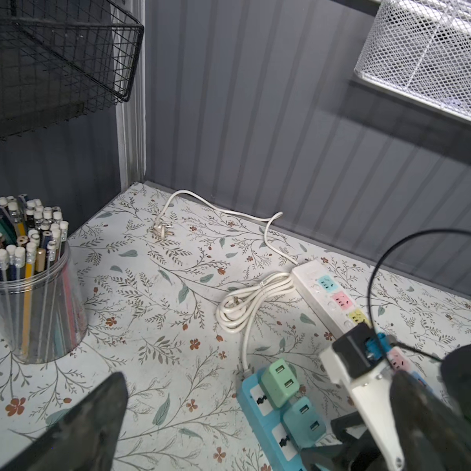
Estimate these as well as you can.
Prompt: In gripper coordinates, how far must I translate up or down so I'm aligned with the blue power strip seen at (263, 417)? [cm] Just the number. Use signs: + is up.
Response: -23.9

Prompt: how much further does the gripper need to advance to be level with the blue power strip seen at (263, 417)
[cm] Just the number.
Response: 13.2

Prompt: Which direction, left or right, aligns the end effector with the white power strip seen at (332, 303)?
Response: right

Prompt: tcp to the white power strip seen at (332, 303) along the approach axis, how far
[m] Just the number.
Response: 0.329

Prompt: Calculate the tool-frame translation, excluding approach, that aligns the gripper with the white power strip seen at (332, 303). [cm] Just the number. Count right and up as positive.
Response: 14.4, -24.1

